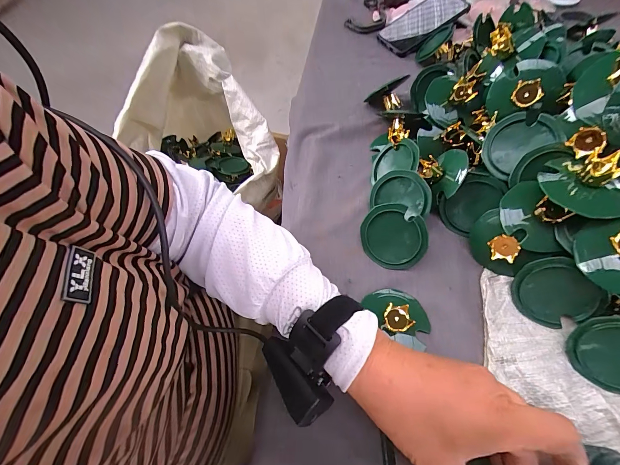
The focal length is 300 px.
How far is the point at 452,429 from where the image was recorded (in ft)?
0.59

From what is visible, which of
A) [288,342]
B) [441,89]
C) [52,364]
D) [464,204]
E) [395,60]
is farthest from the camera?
[395,60]

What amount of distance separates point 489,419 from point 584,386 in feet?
0.65

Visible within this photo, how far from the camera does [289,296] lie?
23.3 cm

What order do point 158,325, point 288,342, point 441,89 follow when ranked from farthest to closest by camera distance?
point 441,89
point 288,342
point 158,325

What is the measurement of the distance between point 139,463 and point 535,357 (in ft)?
1.18

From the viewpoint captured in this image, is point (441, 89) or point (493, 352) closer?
point (493, 352)

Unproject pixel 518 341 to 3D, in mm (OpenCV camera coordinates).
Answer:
(212, 111, 306)

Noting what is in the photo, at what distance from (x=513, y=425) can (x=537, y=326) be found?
19.3 centimetres

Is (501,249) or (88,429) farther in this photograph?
(501,249)

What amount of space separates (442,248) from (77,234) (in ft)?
1.17

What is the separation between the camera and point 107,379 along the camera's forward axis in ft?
0.62

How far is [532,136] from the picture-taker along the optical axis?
1.087ft

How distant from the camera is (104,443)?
0.19 m

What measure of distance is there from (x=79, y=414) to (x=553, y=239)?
0.41m

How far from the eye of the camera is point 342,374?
20.7 cm

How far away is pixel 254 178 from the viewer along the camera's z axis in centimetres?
52.8

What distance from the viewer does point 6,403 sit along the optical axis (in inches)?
5.91

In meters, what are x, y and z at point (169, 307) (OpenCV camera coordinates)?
(-0.110, 0.059, 0.234)

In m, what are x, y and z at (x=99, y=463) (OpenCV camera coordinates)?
(-0.129, 0.142, 0.184)

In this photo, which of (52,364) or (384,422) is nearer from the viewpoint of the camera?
(52,364)

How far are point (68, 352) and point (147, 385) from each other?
0.06 m

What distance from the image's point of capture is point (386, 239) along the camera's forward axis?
346mm
